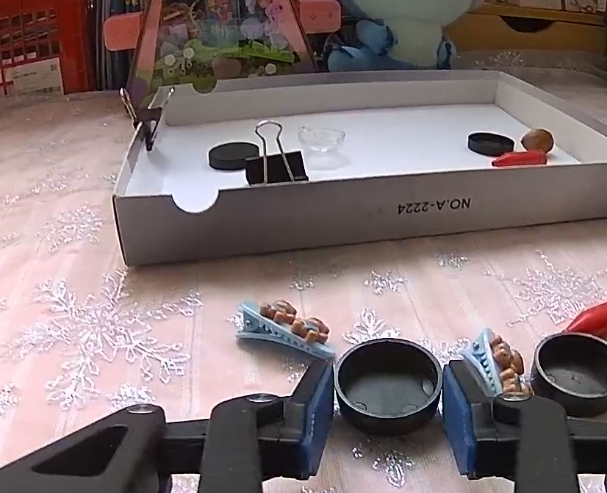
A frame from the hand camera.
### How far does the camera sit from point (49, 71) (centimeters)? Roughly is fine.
53 centimeters

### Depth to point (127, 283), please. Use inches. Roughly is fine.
9 inches

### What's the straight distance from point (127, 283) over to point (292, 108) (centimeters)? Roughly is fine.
25 centimeters

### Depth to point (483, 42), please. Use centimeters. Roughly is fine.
58 centimeters

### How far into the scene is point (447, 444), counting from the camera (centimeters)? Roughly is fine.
15 centimeters

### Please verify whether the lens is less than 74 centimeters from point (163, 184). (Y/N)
Y

